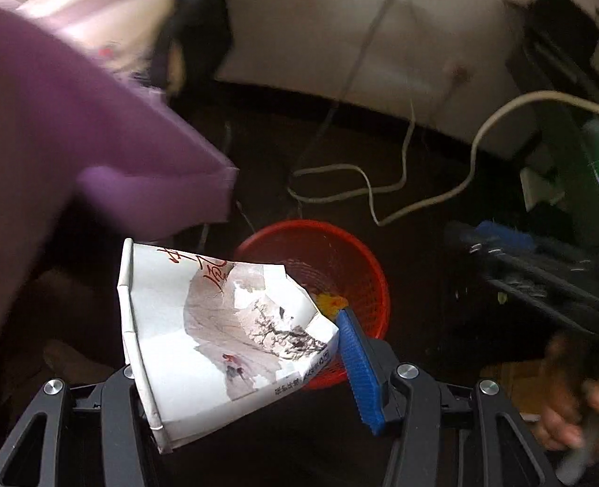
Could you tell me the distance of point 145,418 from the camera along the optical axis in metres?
0.061

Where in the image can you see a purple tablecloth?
(12, 152)

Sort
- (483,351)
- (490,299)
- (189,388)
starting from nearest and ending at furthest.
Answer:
(189,388) → (490,299) → (483,351)

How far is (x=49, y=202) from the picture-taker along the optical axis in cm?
11.3

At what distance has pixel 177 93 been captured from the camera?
1.291 feet

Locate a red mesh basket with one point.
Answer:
(370, 269)

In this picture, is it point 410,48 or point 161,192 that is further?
point 410,48

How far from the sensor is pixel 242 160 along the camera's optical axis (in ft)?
2.852

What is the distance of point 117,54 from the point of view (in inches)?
9.94

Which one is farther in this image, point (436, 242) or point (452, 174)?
point (452, 174)

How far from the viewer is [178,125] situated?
152 millimetres

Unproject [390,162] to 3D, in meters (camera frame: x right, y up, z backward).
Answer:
(0.317, 0.276, -0.940)

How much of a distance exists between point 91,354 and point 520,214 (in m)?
1.315

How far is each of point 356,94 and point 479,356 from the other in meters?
0.889

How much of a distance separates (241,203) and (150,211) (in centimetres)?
58.9

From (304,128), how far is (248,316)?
945 millimetres

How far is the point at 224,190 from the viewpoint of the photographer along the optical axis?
254 millimetres

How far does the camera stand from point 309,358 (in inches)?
3.98

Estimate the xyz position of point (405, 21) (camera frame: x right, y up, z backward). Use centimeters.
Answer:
(29.9, 58.4, -56.9)

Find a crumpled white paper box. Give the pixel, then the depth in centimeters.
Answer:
(215, 331), 9.3 centimeters
